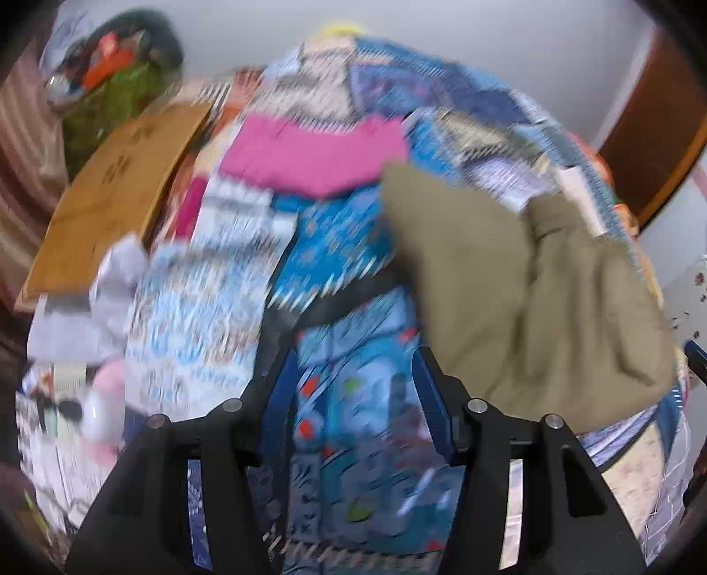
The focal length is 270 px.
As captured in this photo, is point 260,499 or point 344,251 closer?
point 260,499

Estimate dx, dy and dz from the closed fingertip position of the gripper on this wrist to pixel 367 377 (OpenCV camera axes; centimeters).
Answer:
(0.7, 2.1, 2.6)

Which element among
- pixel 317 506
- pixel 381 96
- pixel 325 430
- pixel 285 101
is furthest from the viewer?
pixel 381 96

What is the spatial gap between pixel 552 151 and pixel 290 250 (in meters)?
0.55

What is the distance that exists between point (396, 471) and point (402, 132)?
0.39m

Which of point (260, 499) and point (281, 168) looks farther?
point (281, 168)

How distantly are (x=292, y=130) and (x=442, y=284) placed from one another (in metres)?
0.36

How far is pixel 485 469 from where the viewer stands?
50 millimetres

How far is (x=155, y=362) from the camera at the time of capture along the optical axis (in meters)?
0.17

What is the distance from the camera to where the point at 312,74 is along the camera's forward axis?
1.484 feet

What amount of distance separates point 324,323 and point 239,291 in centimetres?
8.4

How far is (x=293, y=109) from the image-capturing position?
40.8 centimetres

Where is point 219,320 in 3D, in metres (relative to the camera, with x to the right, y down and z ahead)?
(-0.114, 0.029, 0.204)

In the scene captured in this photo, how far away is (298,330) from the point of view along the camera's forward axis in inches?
8.69

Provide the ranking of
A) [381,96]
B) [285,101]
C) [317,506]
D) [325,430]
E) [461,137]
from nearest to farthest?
[317,506] < [325,430] < [461,137] < [285,101] < [381,96]

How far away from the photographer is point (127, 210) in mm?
299

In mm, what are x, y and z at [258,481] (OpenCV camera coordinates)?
(-71, 141, 149)

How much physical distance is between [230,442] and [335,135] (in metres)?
0.43

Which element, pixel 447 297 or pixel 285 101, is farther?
pixel 285 101

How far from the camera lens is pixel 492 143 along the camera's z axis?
29.7 cm

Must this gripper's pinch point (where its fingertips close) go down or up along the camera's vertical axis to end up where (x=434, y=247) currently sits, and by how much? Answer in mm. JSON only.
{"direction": "up", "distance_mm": 57}

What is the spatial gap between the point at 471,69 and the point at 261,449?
35.20 inches

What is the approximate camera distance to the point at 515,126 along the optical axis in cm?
44.4

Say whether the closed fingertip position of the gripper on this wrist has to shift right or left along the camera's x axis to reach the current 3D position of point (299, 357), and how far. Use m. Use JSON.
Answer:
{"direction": "left", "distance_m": 0.045}

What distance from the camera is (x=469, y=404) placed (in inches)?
2.95

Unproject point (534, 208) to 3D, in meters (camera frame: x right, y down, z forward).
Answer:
(0.158, -0.068, 0.196)

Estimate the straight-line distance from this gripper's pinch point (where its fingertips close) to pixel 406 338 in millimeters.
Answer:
41
